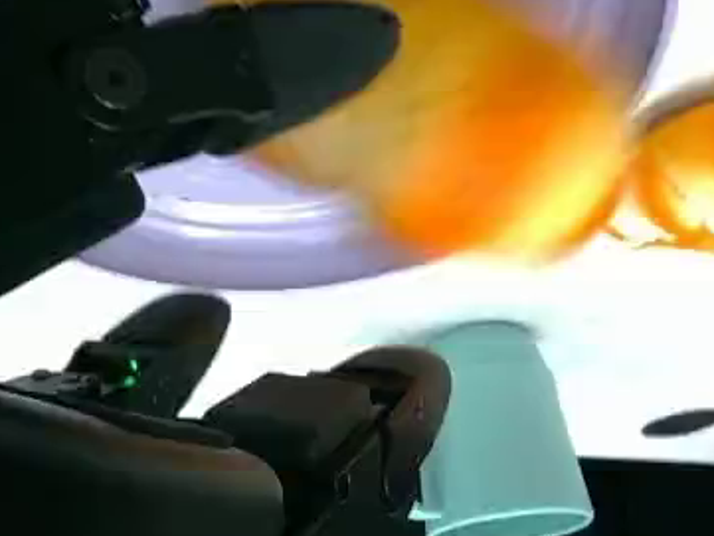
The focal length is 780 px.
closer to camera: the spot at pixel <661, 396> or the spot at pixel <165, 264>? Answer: spot at pixel <165, 264>
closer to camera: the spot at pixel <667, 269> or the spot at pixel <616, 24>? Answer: spot at pixel <616, 24>
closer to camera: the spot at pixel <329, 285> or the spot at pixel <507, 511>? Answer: spot at pixel <329, 285>
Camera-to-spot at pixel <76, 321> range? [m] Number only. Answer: 0.335
